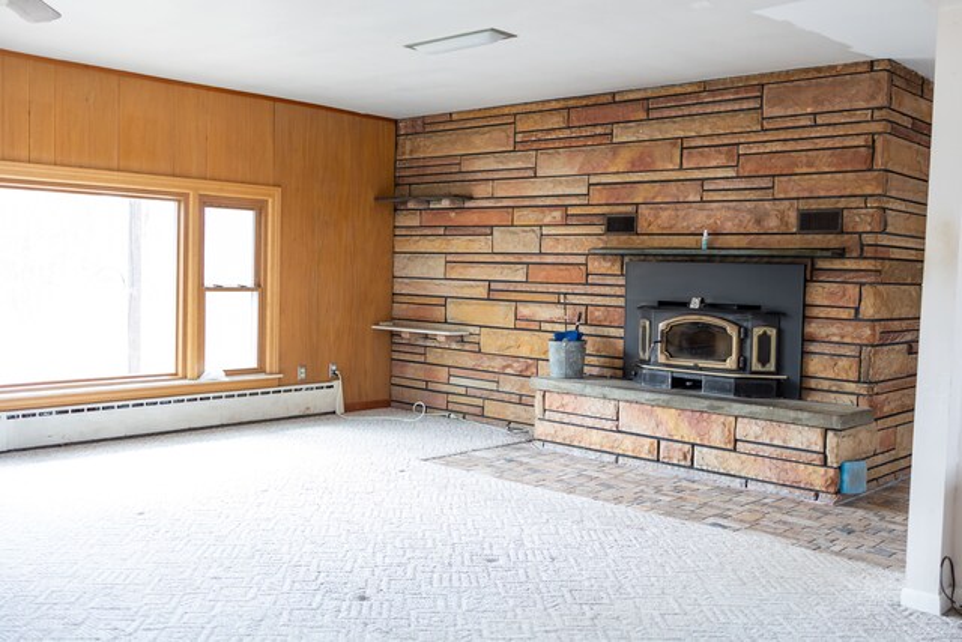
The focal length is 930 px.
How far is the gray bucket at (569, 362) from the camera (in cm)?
646.5
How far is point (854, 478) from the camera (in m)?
5.19
